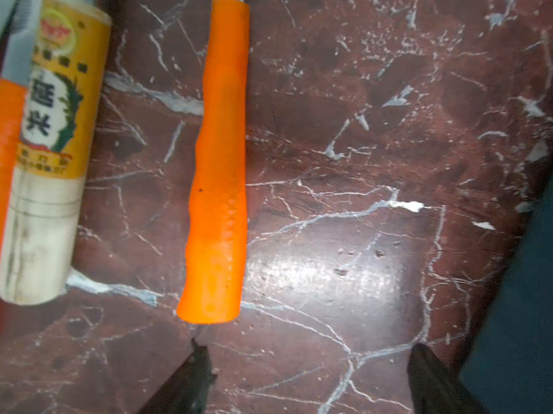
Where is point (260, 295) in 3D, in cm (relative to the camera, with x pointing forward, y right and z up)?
(16.8, -0.8, -5.0)

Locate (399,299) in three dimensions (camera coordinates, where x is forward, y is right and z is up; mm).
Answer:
(169, 80, -56)

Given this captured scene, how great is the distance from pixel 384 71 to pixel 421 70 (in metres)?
0.020

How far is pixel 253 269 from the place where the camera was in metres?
0.163

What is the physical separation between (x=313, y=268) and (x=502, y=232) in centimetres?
12.2

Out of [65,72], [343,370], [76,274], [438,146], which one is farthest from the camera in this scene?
[343,370]

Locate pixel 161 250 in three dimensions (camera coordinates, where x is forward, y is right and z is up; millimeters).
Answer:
(160, -62, -22)

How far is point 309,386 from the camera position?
187 millimetres

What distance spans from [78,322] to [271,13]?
0.614 feet

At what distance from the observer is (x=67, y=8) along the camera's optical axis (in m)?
0.112

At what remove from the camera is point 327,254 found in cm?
16.0

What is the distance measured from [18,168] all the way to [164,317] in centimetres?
9.7

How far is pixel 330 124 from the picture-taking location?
0.139m

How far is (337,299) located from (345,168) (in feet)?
0.254

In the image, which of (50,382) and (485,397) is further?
(50,382)

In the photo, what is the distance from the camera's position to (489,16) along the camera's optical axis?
0.124 m

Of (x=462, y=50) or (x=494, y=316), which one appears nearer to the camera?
(x=462, y=50)

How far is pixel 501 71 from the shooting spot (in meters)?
0.130

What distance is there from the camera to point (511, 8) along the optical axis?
122mm

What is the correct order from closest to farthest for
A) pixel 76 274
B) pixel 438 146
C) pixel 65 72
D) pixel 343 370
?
pixel 65 72 → pixel 438 146 → pixel 76 274 → pixel 343 370

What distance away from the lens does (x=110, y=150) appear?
5.70 inches
